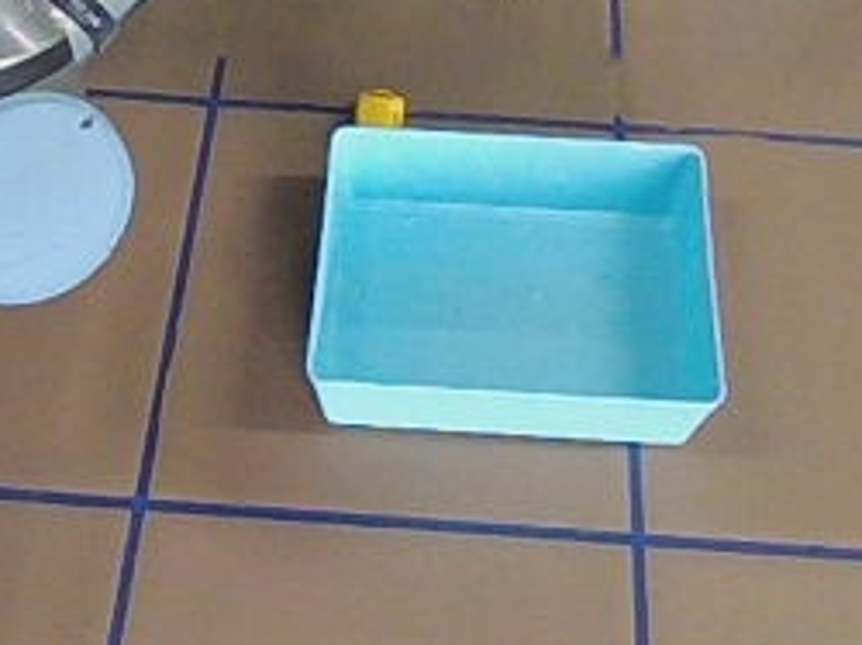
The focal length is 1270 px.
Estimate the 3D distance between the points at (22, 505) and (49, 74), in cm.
50.0
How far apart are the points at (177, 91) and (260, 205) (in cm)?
16.1
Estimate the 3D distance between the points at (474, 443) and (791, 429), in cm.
26.4
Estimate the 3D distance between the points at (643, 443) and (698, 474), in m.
0.049
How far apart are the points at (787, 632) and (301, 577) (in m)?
0.373
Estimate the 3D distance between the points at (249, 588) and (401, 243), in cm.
32.8
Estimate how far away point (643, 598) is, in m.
0.982
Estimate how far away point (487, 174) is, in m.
1.156
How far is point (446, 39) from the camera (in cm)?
130.1
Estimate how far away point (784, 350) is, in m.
1.102
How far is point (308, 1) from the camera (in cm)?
133.3
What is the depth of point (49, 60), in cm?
66.1
